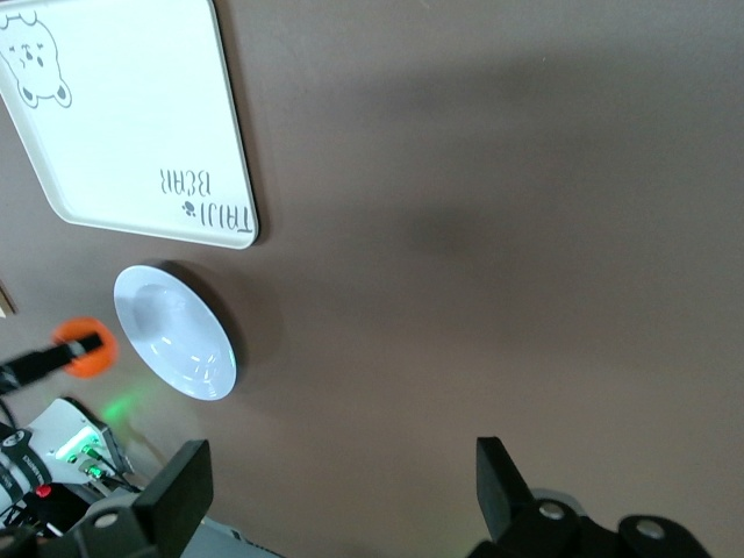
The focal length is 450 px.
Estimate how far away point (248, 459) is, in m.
0.763
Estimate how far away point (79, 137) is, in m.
0.558
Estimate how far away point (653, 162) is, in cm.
30.3
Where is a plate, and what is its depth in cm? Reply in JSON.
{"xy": [169, 324], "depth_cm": 64.8}
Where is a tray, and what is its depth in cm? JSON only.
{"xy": [114, 86], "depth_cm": 49.1}
